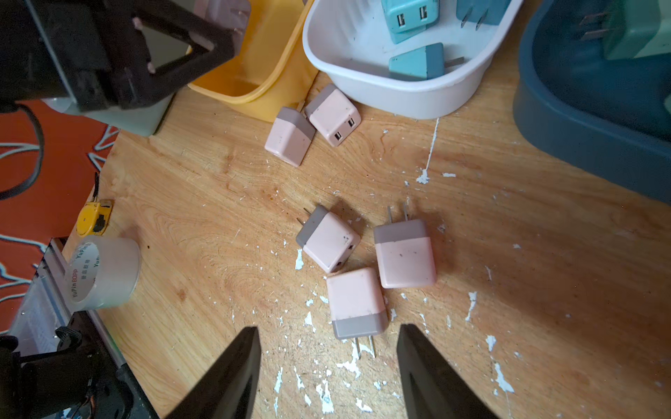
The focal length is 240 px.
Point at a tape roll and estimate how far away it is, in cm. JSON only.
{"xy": [105, 272], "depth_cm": 31.3}
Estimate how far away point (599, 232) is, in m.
0.156
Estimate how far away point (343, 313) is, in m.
0.187
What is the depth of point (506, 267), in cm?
17.2
